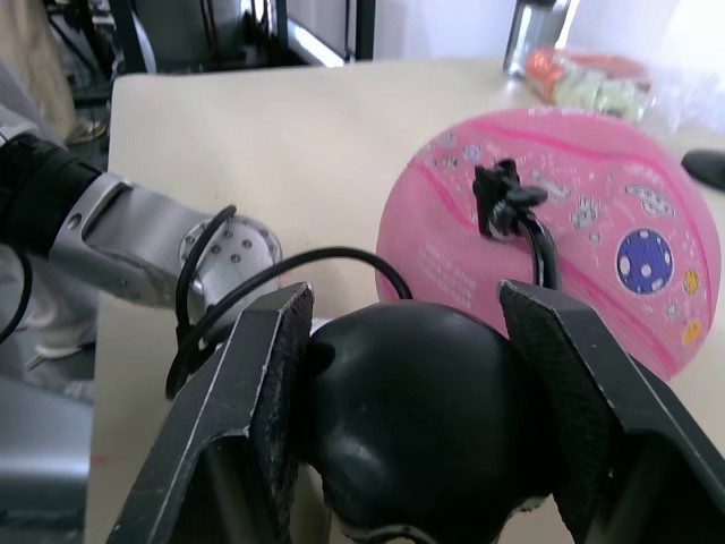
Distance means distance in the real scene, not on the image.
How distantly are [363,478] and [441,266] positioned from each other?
13.5 cm

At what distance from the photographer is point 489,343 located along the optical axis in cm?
7.8

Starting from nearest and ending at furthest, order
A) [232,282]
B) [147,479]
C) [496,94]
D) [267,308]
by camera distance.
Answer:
[147,479] < [267,308] < [232,282] < [496,94]

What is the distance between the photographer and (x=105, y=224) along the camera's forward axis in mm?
232

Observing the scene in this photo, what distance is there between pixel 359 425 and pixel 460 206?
150 millimetres

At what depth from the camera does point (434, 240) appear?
19.8 centimetres

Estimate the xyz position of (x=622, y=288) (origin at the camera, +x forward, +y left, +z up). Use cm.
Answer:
(16.2, -9.6, -0.8)

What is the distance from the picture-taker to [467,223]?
7.57 inches

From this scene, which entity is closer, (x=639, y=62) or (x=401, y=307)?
(x=401, y=307)

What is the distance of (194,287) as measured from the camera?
0.756 ft

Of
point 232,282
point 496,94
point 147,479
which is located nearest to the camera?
point 147,479

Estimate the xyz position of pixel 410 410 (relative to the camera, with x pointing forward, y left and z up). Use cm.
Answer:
(6.7, -0.7, -2.2)

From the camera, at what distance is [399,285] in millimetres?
202

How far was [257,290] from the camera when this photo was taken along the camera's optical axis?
216 millimetres

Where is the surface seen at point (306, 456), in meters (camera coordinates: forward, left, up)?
(0.074, 0.010, -0.032)

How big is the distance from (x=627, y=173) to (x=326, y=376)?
0.157 meters

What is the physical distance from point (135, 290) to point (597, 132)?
9.53 inches

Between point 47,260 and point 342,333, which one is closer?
point 342,333

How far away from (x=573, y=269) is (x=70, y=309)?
3.826 feet

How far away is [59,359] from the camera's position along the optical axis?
1.080m

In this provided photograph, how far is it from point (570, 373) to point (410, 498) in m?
0.030

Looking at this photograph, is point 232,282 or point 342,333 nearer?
point 342,333

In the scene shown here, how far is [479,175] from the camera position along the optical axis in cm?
17.7
